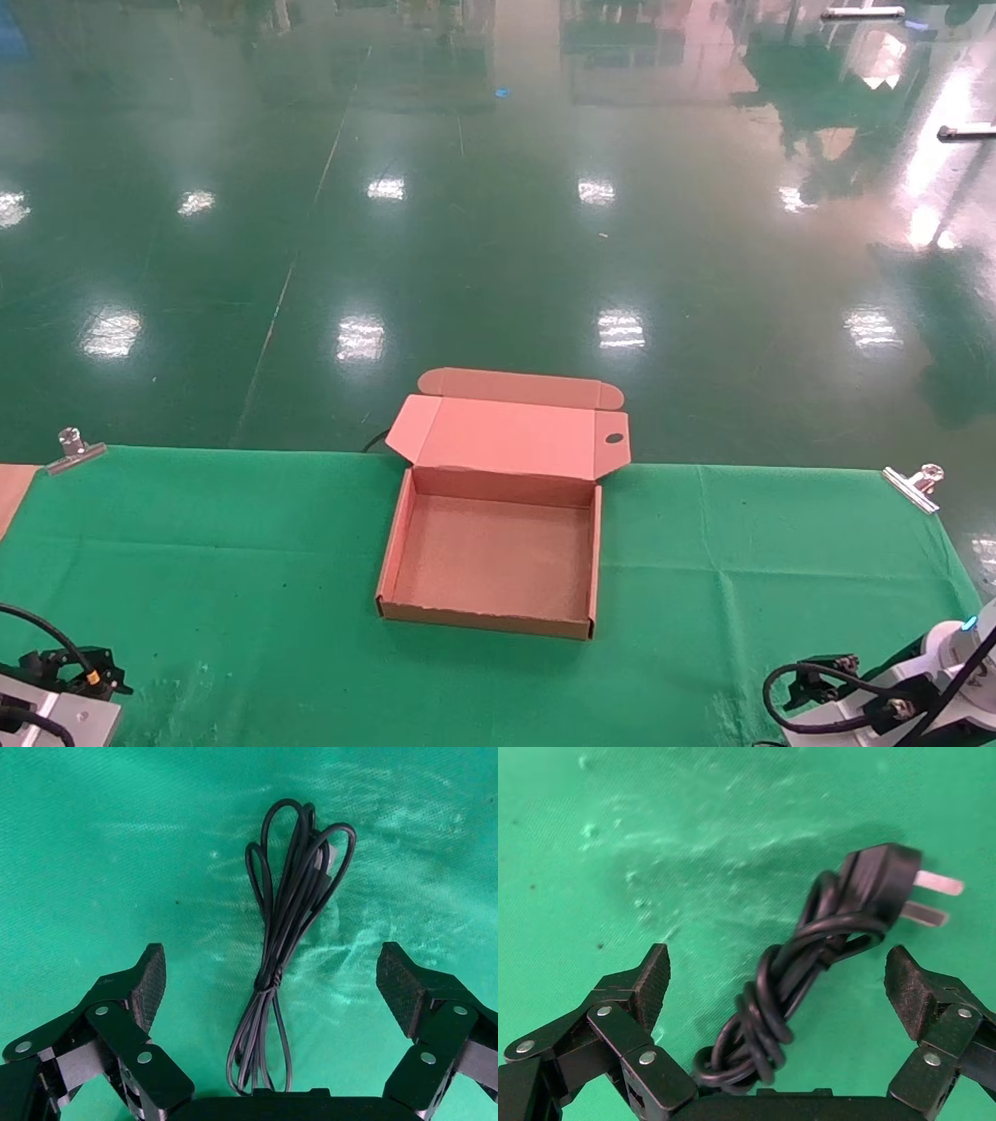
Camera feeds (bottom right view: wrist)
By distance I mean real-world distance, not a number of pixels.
Prompt: how far apart pixel [761, 1013] and pixel [921, 928]
Reply in plain English.
Response: Best guess: 9.2 cm.

Prompt: Need the closer of pixel [809, 1106] and pixel [726, 802] to the camera. Reply in plain English.
Response: Going with pixel [809, 1106].

Prompt: distance pixel [809, 1106] and pixel [626, 832]
Reply in plain English.
Response: Straight line: 14.8 cm.

Prompt: Now find how far pixel [726, 802] is from pixel [938, 1014]. Reply in plain English.
Response: About 12.4 cm apart.

Prompt: what is the distance from camera to pixel [652, 923] minus the distance to pixel [938, 1014]
Reply in plain English.
Response: Approximately 7.1 cm.

Prompt: For this image, determine the depth of pixel [626, 832]. Reply in plain English.
Response: About 16.7 cm.

